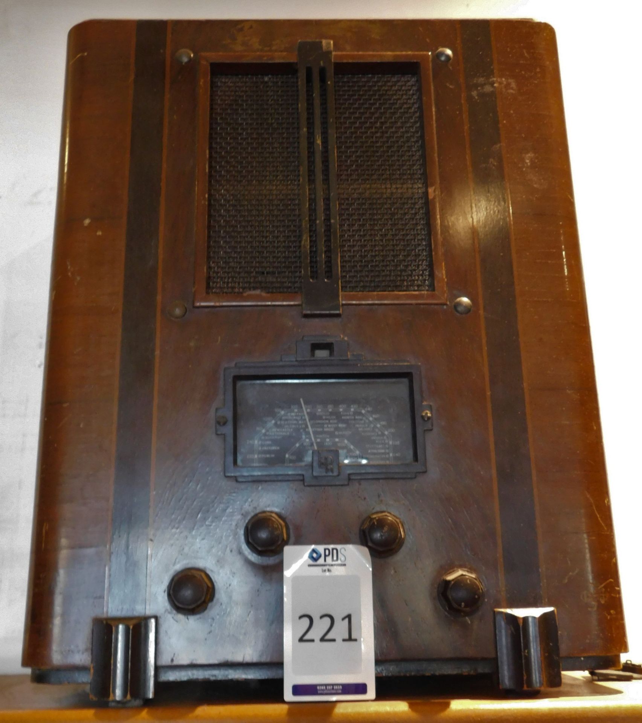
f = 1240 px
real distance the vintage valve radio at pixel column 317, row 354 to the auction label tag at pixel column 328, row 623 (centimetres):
20.4
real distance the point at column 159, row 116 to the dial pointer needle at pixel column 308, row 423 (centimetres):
28.4
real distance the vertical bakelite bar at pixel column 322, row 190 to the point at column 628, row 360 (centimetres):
37.2
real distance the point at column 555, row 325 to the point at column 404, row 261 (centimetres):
12.8
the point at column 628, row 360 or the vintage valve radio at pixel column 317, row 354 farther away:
point at column 628, row 360
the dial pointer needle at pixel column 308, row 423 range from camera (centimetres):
91.8
